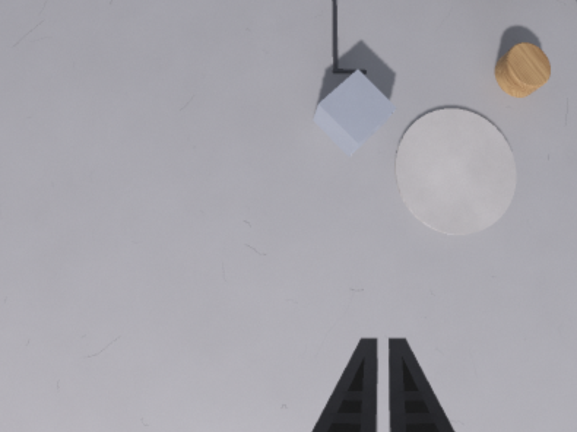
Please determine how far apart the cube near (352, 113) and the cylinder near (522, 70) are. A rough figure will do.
Just about 14 centimetres.
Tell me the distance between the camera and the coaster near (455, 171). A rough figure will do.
38 centimetres or so.
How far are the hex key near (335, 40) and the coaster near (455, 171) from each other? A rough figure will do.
I'd say 13 centimetres.
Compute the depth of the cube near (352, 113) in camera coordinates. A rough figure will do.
About 35 centimetres from the camera.
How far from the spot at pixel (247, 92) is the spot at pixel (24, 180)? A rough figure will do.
Around 18 centimetres.
